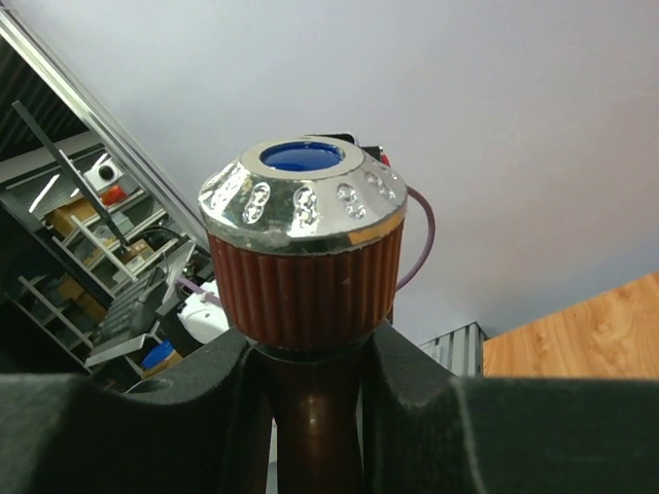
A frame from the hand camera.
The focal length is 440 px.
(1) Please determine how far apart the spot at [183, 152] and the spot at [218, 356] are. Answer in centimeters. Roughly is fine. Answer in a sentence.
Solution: They're about 69 cm apart.
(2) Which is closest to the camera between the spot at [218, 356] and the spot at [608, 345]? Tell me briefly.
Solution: The spot at [218, 356], I think.
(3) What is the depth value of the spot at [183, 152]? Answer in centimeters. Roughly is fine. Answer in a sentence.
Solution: Its depth is about 72 cm.
